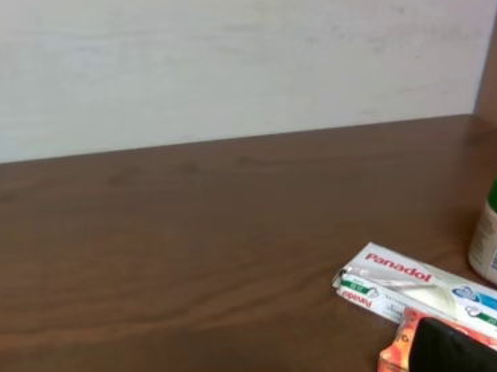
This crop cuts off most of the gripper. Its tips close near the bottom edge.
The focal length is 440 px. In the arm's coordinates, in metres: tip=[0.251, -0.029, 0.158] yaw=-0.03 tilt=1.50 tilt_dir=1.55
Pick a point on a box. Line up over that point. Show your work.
Box: at (438, 300)
Going straight down, the gripper lands: below the image
Gap right in the image ≈ 0.168 m
Gap up in the image ≈ 0.173 m
Image right, in the arm's axes = (cos(yaw), sin(yaw)) = (cos(-0.03), sin(-0.03)) = (1.000, -0.030)
Image up, in the arm's axes = (-sin(yaw), cos(yaw)) = (0.030, 1.000)
Move = gap right × image right + gap up × image up = 0.168 × (1.000, -0.030) + 0.173 × (0.030, 1.000) = (0.173, 0.168) m
New position = tip + move = (0.251, -0.029) + (0.173, 0.168) = (0.424, 0.139) m
Length of the move = √(0.173² + 0.168²) = 0.241 m
Already lined up (within 0.02 m)? 0.241 ≥ 0.02, so no
